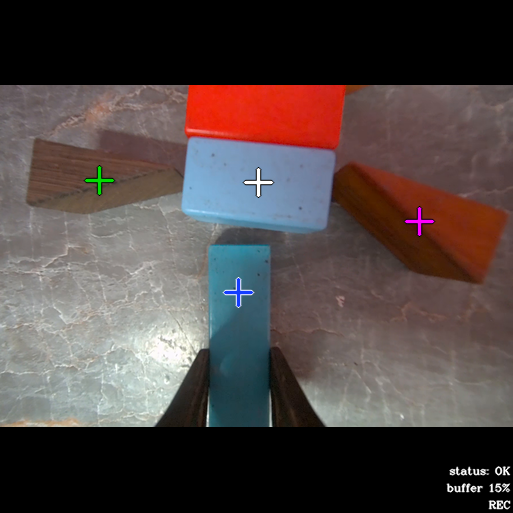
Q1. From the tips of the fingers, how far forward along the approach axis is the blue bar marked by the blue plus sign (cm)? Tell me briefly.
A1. Approx. 1.2 cm.

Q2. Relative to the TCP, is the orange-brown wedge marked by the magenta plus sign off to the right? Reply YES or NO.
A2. YES

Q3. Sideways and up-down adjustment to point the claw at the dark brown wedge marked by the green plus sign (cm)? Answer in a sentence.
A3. I'd say 5.6 cm left and 7.8 cm up.

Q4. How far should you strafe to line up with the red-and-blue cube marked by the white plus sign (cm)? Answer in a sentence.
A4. I'd say 0.8 cm right.

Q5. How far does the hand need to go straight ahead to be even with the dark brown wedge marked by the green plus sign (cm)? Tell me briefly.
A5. About 1.8 cm along the axis.

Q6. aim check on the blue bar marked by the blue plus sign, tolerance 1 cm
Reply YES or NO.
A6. NO

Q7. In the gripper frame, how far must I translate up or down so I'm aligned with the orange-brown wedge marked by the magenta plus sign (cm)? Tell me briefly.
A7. About 6.6 cm up.

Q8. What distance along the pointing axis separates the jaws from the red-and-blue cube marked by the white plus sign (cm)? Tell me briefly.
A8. Something like 1.5 cm.

